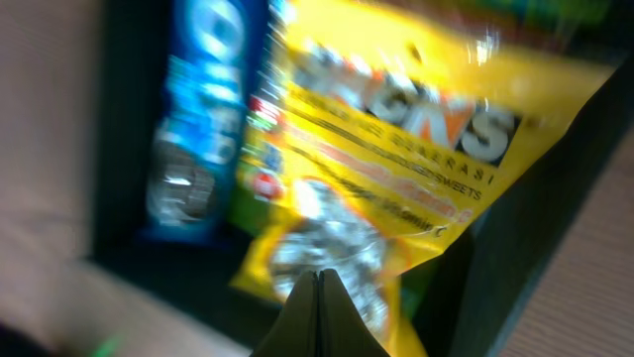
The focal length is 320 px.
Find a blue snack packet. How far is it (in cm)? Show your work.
Pixel: (219, 26)
Edges: (164, 113), (244, 124)
Size in pixels = sqrt((244 - 164)^2 + (124 - 113)^2) = 81 px
Real size: about 4.5 cm
Depth = focal length * real size / size in pixels = 320 * 4.5 / 81 = 17.8 cm
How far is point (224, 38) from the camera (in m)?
0.17
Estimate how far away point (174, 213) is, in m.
0.19
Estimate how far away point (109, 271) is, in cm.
17.1
